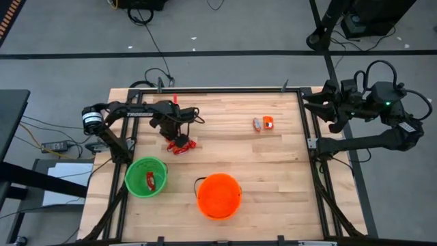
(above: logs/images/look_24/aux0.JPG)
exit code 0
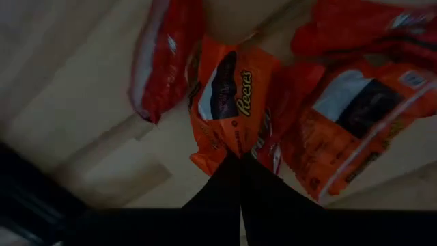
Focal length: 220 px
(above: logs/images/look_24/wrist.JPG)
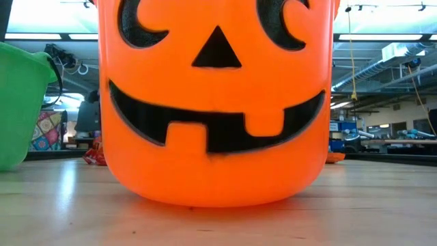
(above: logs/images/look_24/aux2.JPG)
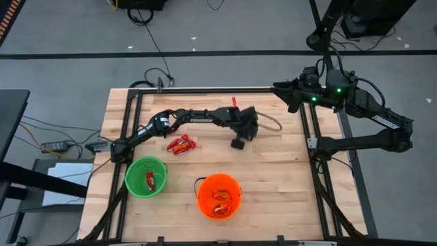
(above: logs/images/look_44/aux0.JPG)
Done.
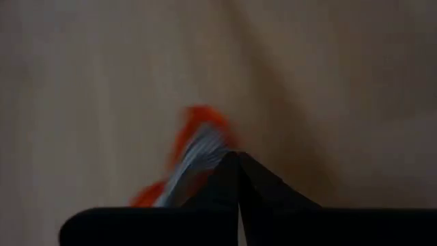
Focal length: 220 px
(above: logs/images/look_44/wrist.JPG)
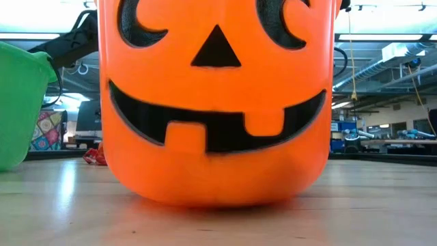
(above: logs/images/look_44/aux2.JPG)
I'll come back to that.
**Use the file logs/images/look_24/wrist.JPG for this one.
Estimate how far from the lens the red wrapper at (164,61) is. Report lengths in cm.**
11.8 centimeters

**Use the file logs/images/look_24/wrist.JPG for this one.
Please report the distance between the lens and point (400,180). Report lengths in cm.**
16.2 centimeters

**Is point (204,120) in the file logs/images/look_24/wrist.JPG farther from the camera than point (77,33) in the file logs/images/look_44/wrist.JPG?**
no

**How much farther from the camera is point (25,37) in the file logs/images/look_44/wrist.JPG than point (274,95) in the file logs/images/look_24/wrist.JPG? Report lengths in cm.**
7.7 centimeters

